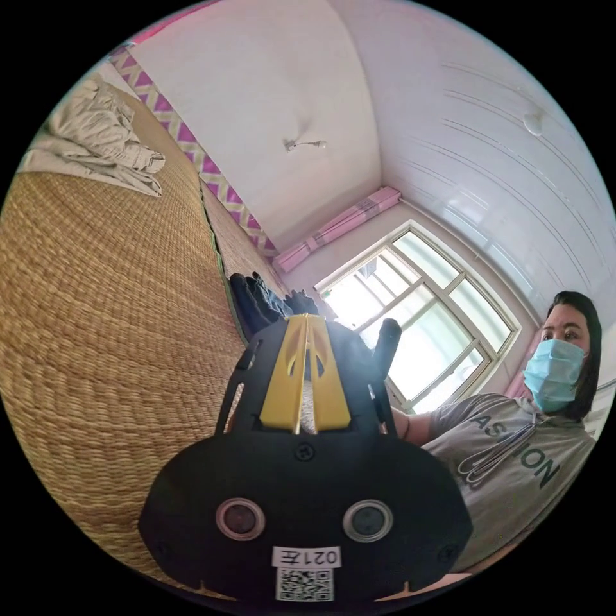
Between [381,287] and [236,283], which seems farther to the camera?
[381,287]

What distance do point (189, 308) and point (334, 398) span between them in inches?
10.76

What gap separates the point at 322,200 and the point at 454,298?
232.3 cm

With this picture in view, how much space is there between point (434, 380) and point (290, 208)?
9.514 ft

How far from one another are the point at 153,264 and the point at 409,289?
2.591 metres

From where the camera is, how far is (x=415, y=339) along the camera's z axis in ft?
6.756

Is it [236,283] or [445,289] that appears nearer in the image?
[236,283]

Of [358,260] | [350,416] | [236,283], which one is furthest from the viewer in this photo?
[358,260]

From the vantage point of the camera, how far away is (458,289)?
2.023 m

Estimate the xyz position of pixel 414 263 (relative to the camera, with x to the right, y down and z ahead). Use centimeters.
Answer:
(148.6, -72.8, 230.3)

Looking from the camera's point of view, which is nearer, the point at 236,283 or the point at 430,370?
the point at 236,283

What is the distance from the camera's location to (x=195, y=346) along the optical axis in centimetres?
21.5

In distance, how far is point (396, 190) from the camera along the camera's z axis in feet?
7.688

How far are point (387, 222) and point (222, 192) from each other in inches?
90.72

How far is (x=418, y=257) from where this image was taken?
2.339 m

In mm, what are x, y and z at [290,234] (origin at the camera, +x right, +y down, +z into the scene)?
(-311, -1203, 2584)

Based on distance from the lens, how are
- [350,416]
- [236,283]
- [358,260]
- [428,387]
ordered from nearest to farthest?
[350,416], [236,283], [428,387], [358,260]

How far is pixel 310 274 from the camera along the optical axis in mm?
2561

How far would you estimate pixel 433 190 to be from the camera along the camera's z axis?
1791 mm

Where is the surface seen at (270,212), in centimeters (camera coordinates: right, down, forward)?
(-54.4, -134.0, 215.1)

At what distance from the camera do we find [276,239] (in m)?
2.536

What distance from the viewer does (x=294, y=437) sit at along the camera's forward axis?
0.051 m

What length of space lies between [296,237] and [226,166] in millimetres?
1481
